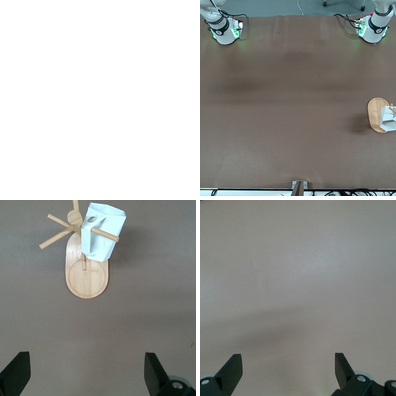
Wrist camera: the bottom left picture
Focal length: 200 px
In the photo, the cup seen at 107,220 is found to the right of the gripper.
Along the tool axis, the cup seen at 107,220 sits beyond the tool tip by 235 mm.
